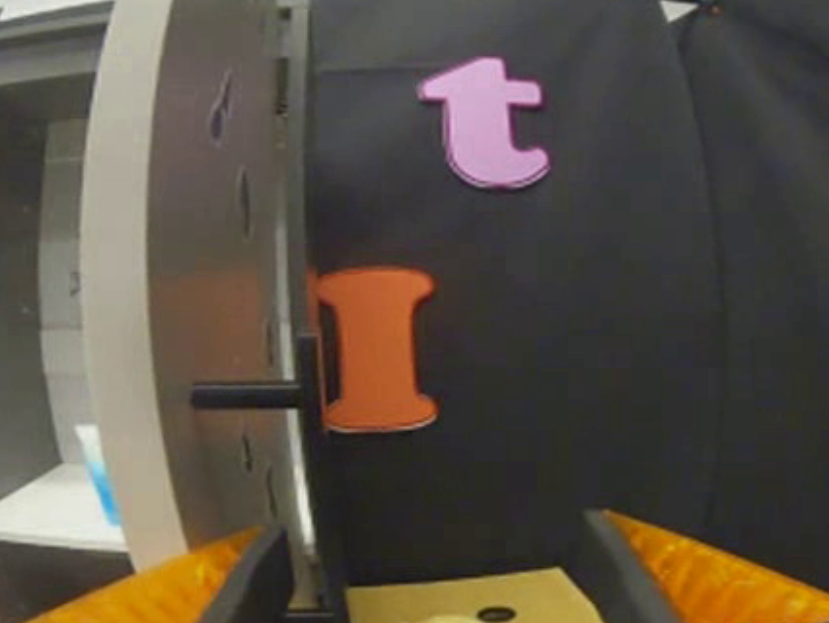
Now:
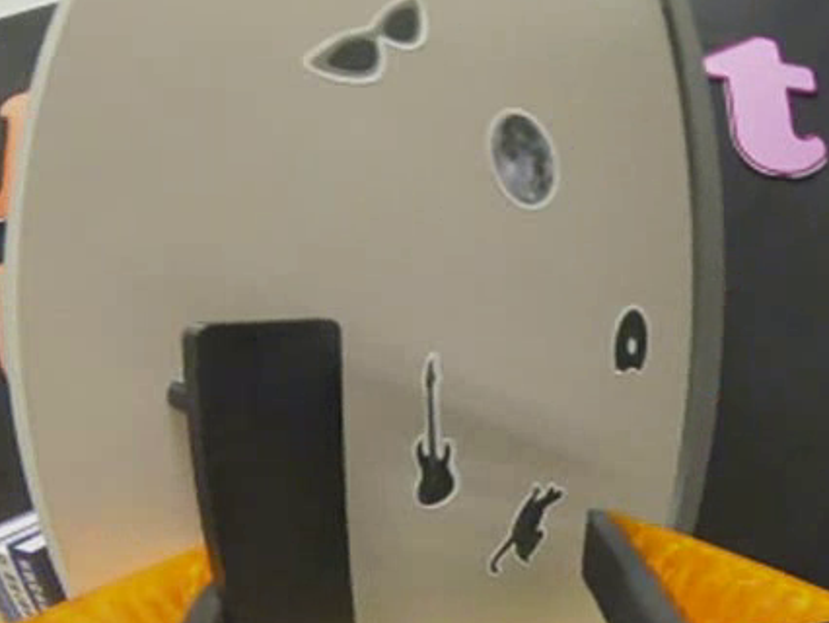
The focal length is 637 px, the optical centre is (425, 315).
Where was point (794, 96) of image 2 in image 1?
[517, 111]
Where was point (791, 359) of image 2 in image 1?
[509, 354]
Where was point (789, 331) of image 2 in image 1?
[505, 329]
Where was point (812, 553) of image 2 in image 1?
[562, 532]
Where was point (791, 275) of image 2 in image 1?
[505, 278]
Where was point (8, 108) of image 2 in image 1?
out of view
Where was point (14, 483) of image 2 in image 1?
out of view
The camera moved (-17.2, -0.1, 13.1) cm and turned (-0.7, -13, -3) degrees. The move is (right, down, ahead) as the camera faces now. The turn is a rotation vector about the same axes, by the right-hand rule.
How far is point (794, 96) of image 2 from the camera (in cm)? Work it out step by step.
Match in image 1: (517, 111)
Lens distortion: too large to triangulate
Depth: about 79.0 cm
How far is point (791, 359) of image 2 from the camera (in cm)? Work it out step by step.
Match in image 1: (509, 354)
Lens distortion: too large to triangulate
Depth: about 79.0 cm
